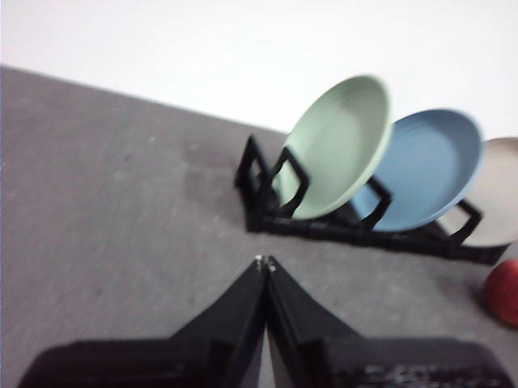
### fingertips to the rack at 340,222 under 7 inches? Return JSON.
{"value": false}

